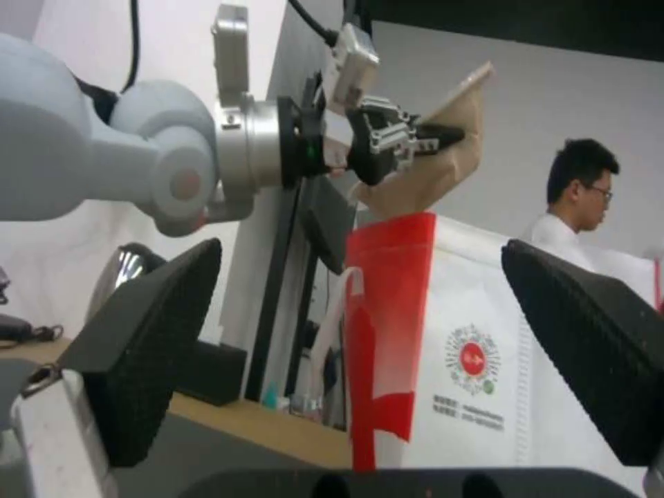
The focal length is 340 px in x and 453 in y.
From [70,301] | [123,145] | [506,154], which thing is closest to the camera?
[123,145]

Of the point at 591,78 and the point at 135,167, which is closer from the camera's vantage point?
the point at 135,167

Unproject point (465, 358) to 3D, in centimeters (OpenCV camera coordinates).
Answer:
(11.6, 7.2, 29.7)

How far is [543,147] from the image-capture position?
281.1 cm

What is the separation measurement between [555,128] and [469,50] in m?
0.899

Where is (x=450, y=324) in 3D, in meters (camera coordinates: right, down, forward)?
(0.106, 0.050, 0.306)

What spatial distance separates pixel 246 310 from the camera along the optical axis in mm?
1095

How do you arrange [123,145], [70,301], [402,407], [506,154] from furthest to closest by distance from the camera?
[506,154]
[70,301]
[402,407]
[123,145]

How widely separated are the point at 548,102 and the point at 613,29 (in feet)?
2.432

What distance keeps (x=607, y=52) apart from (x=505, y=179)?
50.68 inches

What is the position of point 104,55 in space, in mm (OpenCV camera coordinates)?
(-739, -470, 1036)

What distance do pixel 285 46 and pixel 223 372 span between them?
76.6 cm

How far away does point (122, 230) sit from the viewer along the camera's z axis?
987mm

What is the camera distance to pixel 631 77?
9.324ft

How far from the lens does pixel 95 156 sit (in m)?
0.251

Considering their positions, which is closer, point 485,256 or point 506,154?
point 485,256

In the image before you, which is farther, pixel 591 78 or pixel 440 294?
pixel 591 78

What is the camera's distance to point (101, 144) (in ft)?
0.825

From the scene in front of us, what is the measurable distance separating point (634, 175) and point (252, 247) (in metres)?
3.221

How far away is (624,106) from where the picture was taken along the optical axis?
2808mm

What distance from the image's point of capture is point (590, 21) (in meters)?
2.864

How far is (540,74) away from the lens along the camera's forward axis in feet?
9.545

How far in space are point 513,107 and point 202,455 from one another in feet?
10.434
